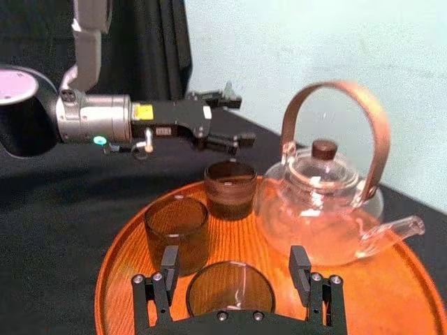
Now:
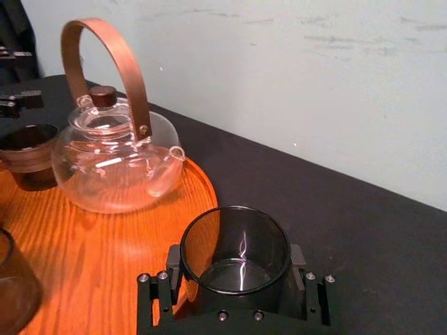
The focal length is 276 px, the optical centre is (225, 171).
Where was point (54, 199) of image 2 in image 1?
[245, 234]
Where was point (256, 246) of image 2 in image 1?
out of view
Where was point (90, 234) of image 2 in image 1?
[290, 280]
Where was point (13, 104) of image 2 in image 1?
[237, 145]
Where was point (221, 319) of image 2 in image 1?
on the gripper
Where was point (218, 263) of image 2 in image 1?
out of view
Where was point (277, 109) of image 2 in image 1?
out of view
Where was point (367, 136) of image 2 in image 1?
out of view
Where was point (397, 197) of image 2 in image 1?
out of view
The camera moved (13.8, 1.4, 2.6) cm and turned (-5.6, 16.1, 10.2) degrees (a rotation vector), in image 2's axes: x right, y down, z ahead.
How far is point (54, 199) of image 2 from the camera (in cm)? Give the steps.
Match in image 1: (245, 234)
Lens distortion: small
With the camera's turn undone = (245, 234) rotated by (5.6, -16.1, -10.2) degrees = (176, 209)
Parallax in x = 176 - 54 = 122 px
Pixels from centre = 176 - 225 = -49 px
Depth = (focal length * move right - pixels from centre * move ahead) / parallax = (276 * 13.8 - (-49) * 2.6) / 122 = (3808.8 - (-127.4)) / 122 = 3936.2 / 122 = 32.3 cm
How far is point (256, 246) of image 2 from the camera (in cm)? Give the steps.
Match in image 1: out of view, so can't triangulate
Depth by eye: about 19.6 cm
